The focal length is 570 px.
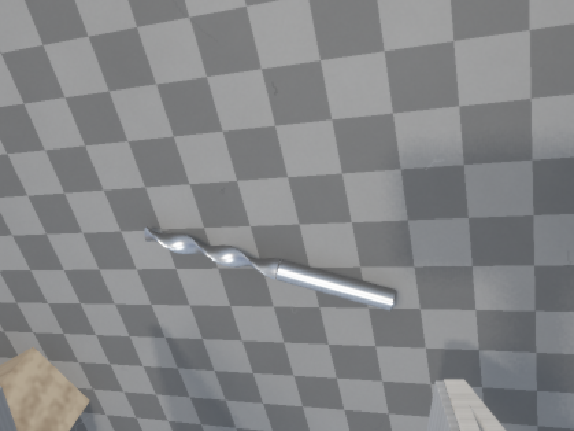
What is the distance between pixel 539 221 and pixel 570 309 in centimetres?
2.7

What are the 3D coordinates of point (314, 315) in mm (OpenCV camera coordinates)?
(8, 29, 168)

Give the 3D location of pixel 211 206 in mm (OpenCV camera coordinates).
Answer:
(-21, -2, 157)

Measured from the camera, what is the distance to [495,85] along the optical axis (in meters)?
0.12

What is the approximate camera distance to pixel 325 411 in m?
0.19

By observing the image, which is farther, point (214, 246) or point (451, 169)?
point (214, 246)

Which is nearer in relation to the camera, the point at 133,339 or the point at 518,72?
the point at 518,72

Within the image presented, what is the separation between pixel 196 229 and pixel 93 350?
0.252 ft

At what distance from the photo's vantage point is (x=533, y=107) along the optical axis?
0.12 m

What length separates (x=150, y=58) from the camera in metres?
0.14

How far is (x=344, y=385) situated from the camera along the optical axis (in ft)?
0.59

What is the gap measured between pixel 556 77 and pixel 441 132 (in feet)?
0.08

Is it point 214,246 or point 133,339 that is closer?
point 214,246

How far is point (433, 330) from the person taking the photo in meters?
0.16

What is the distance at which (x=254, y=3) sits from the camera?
12.4 cm

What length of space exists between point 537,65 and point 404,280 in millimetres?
63

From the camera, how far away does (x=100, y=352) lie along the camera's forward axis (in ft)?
0.68
